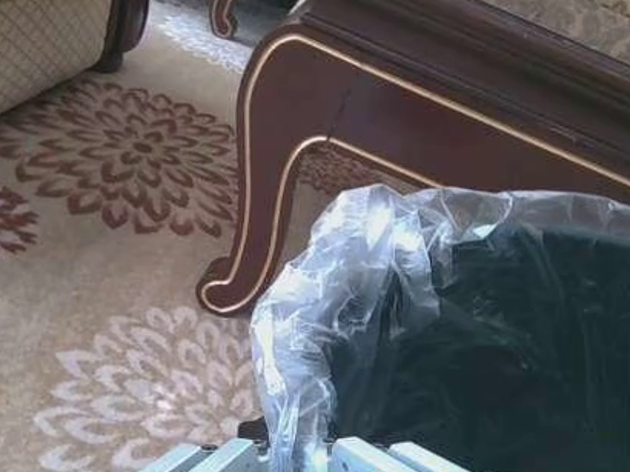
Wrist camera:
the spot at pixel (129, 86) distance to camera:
55.2 inches
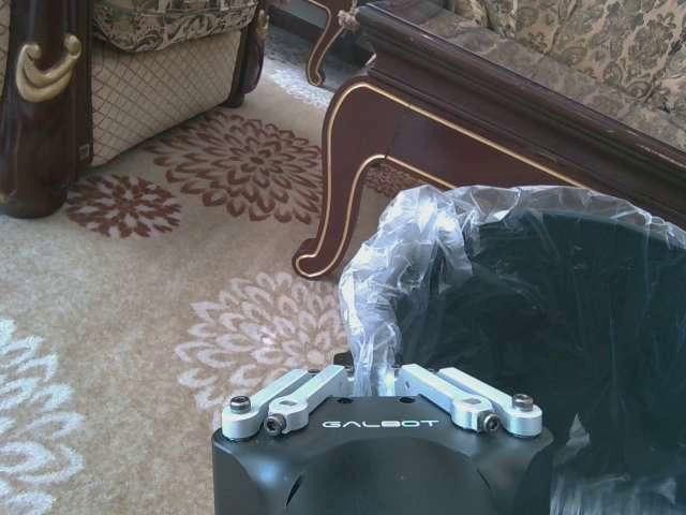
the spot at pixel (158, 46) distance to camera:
31.2 inches
